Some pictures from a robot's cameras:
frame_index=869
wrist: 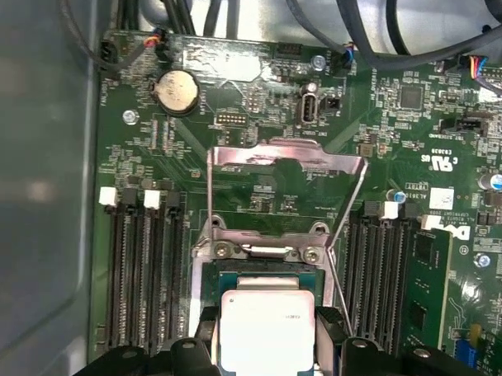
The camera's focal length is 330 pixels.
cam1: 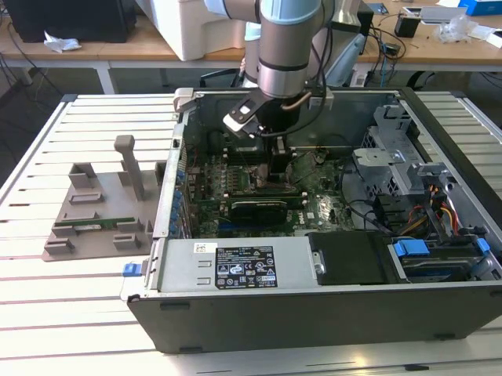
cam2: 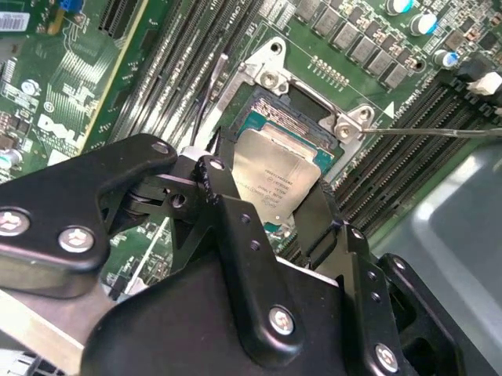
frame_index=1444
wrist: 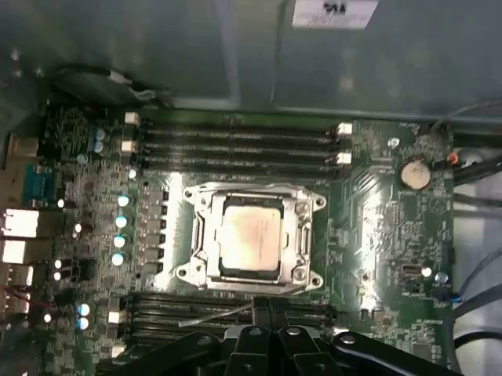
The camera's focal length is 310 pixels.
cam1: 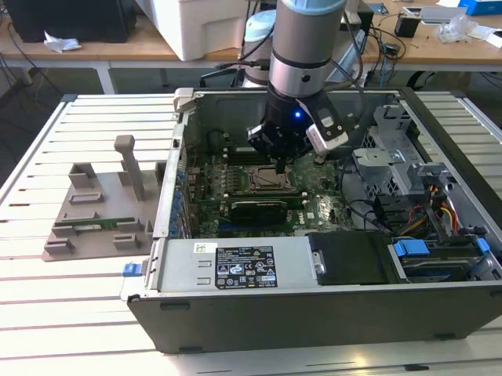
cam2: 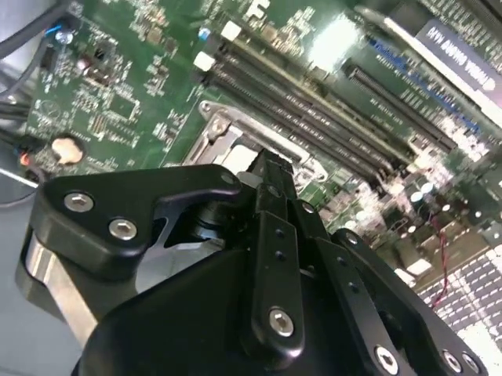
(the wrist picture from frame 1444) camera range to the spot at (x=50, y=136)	9.1 in
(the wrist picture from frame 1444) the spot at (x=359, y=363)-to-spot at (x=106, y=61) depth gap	2.9 in
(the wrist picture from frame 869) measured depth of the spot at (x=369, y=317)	7.0 in
